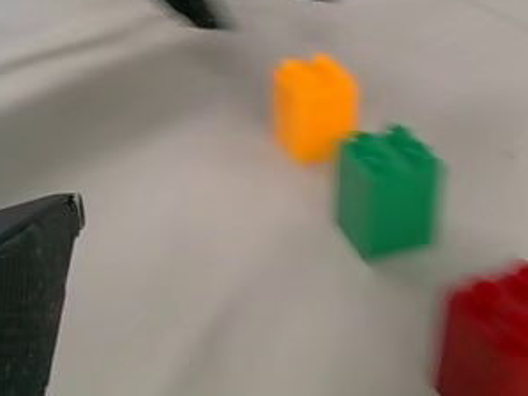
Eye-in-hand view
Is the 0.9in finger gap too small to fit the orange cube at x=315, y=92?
yes
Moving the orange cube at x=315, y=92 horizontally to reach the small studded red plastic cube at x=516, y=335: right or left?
right
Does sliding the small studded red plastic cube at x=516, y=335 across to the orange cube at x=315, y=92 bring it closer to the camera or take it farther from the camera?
farther
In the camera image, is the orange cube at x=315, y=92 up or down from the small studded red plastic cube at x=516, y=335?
up
